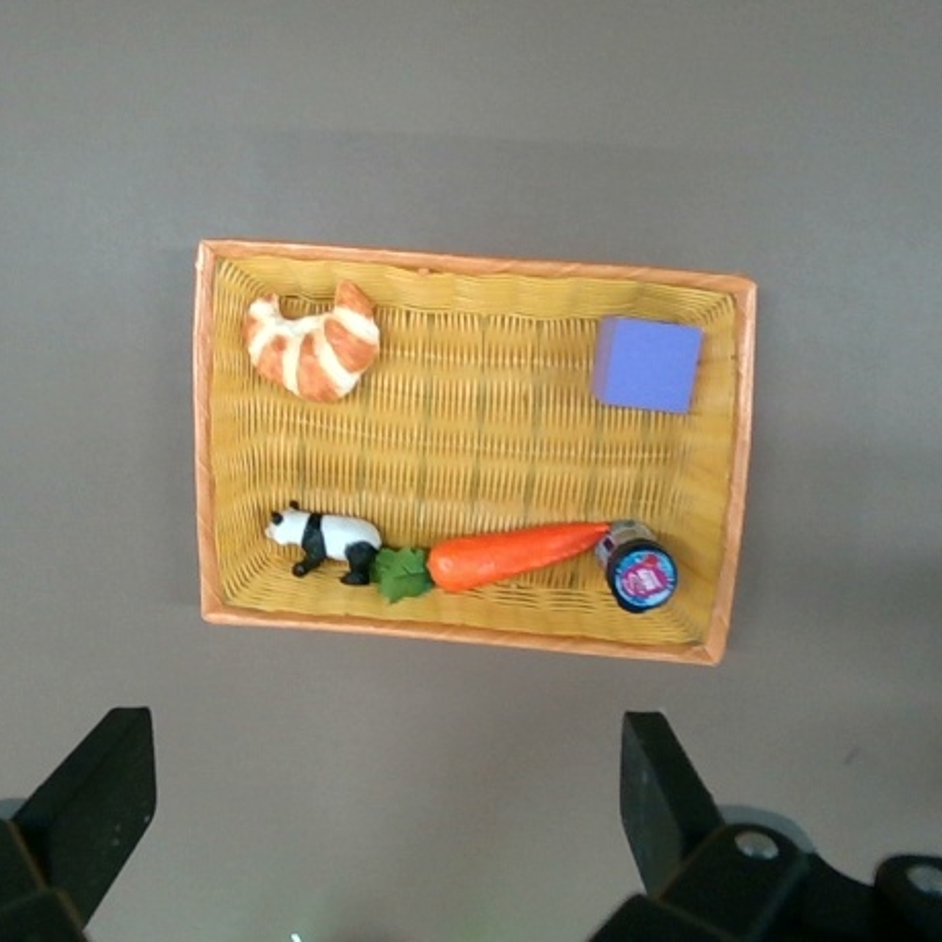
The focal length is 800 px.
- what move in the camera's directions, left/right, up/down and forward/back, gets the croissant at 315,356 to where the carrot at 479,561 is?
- Right: 122mm, down: 155mm and forward: 33mm
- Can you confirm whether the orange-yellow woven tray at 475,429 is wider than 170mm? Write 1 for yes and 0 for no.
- 1
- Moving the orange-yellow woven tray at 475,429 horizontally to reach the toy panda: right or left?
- Left
